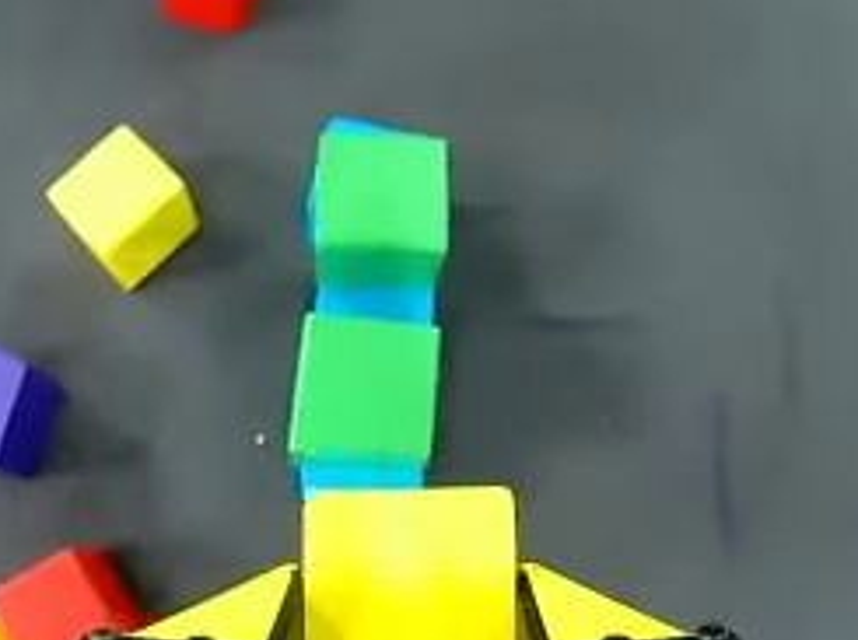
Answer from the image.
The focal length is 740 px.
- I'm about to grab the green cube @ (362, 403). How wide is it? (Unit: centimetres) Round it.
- Best guess: 3 centimetres.
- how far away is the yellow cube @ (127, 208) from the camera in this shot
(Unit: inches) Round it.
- The camera is 7 inches from the yellow cube @ (127, 208).
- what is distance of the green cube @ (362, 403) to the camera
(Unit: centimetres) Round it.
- Looks like 15 centimetres.
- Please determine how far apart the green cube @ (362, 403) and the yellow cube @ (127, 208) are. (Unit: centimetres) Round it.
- roughly 9 centimetres
